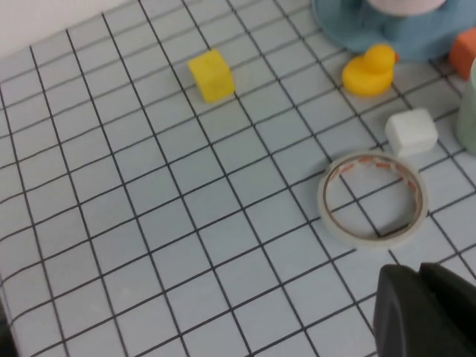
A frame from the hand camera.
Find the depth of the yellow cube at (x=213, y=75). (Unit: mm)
466 mm
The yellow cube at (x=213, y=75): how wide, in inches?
1.5 in
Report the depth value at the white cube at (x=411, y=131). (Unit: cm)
40.2 cm
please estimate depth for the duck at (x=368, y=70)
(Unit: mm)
444 mm
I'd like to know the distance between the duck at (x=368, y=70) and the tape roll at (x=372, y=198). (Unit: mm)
129 mm
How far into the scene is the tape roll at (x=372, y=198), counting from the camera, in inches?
16.0 in
